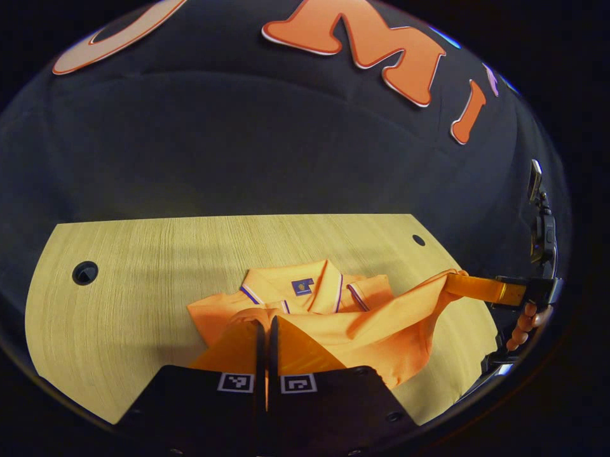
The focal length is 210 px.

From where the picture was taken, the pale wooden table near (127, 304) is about 18 centimeters away.
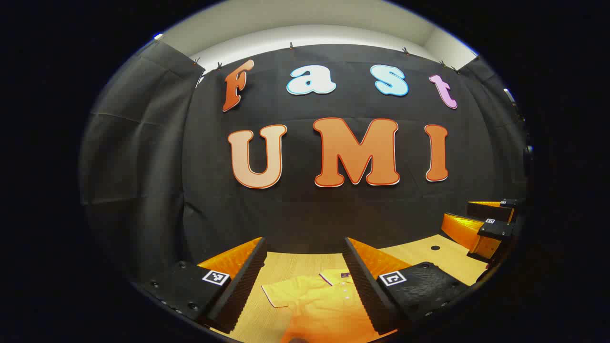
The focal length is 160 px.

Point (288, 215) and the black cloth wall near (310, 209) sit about 10 centimeters from each other.
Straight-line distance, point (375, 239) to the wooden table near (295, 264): 40 centimeters.
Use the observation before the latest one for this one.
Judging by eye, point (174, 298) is 22 centimeters from the camera.
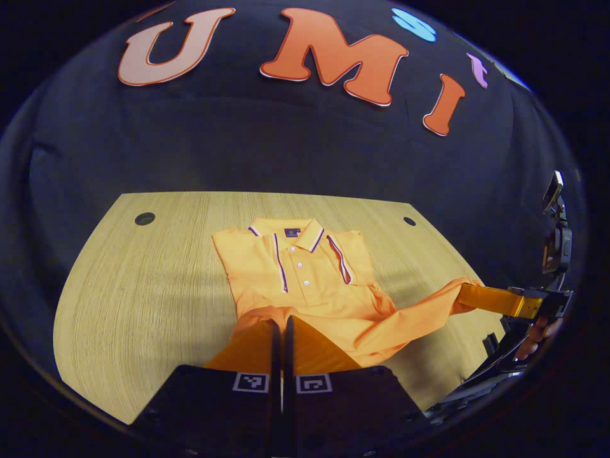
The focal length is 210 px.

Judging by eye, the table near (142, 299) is 24 centimeters from the camera.
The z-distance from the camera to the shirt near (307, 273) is 39 centimeters.
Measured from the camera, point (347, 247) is 47 centimeters away.
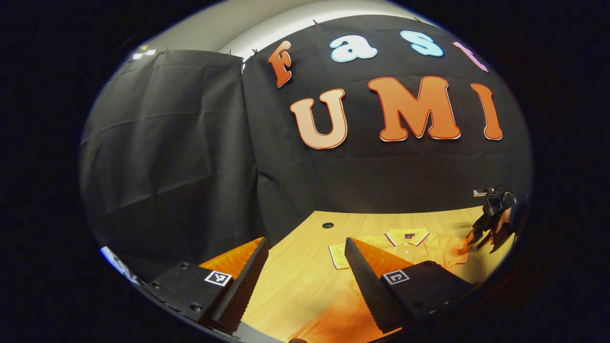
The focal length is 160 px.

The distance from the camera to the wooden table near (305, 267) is 42 centimeters.
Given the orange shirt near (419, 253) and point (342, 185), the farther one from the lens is point (342, 185).
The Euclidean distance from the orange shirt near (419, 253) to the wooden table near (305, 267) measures 40 centimeters.
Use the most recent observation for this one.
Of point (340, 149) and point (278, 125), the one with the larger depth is point (278, 125).
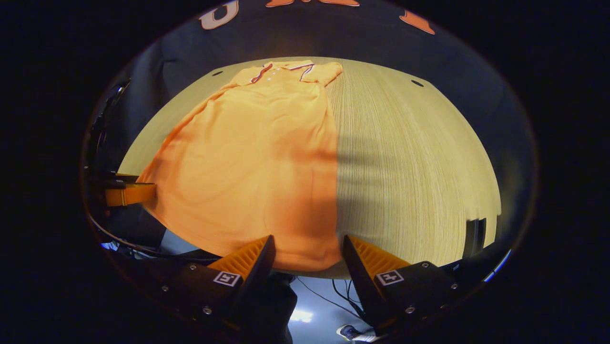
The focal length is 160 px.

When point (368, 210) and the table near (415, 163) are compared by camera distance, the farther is the table near (415, 163).
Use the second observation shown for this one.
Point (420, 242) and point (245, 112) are 116 centimeters apart.
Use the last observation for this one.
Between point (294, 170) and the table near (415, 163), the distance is 17 centimeters.
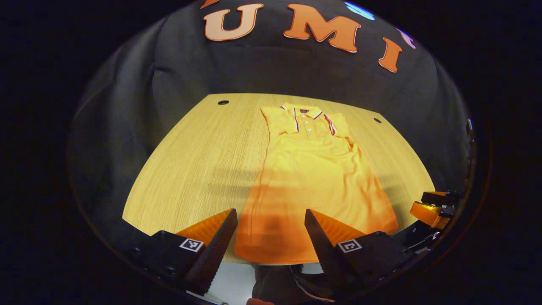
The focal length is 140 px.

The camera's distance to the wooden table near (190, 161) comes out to 31 centimeters.
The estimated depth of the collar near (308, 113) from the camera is 50 centimeters.
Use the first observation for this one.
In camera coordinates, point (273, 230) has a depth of 41 centimeters.
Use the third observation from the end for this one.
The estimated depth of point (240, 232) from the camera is 79 centimeters.
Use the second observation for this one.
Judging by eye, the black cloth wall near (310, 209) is 64 centimeters from the camera.
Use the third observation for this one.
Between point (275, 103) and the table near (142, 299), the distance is 56 centimeters.
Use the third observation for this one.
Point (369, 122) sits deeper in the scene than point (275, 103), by 9 centimeters.
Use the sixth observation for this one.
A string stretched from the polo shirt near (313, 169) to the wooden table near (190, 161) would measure 32 centimeters.
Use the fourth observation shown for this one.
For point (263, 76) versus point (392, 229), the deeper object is point (263, 76).
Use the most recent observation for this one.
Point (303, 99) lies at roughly 66 centimeters from the camera.
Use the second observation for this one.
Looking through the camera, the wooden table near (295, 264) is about 57 centimeters away.
